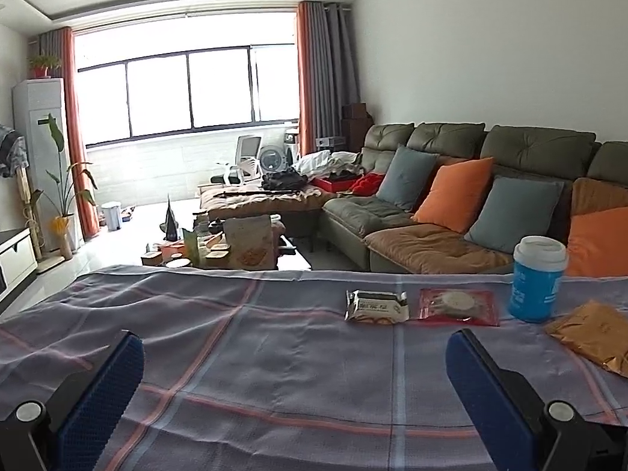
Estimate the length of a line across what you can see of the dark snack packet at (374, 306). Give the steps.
True size ≈ 6.2 cm
Edges: (346, 305), (408, 309)
Apparent size = sqrt((408 - 346)^2 + (309 - 305)^2) = 62 px
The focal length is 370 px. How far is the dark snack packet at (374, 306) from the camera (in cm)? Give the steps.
Depth = focal length * true size / apparent size = 370 * 6.2 / 62 = 37.0 cm
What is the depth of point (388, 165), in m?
2.50
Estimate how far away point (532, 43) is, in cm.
144.8
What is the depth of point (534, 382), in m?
0.22
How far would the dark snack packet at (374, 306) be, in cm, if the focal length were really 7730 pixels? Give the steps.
Depth = focal length * true size / apparent size = 7730 * 6.2 / 62 = 773.0 cm
